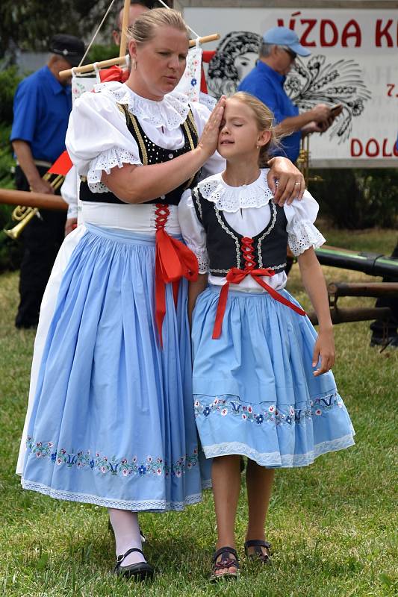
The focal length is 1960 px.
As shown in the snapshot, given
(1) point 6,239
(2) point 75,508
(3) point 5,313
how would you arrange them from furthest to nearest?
1. (1) point 6,239
2. (3) point 5,313
3. (2) point 75,508

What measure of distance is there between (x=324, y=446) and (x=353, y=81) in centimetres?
1040

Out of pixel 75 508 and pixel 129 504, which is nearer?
pixel 129 504

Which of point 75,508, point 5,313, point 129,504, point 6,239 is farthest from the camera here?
point 6,239

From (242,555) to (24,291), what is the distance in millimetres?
8445

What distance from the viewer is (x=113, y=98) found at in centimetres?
606

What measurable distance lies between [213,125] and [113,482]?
3.71 ft

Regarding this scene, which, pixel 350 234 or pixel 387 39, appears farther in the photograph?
pixel 350 234

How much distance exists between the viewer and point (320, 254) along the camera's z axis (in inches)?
391

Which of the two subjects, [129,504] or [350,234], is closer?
[129,504]

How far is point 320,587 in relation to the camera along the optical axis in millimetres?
5882

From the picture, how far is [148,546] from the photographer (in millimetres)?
6711

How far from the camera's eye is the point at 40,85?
14.3 m

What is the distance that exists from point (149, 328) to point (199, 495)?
22.9 inches

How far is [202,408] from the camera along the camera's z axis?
5941 millimetres

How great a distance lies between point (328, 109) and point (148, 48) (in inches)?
296

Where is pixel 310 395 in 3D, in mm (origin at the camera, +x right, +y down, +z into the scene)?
(353, 309, 6210)

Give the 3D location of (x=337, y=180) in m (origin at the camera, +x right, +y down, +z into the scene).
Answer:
(1.77, -1.50, 25.00)

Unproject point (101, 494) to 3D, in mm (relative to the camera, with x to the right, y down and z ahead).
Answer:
(-299, 599, 5989)

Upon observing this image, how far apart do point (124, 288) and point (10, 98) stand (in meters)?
16.7

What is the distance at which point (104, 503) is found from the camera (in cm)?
598

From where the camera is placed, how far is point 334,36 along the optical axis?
52.9ft

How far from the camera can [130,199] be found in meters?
5.98
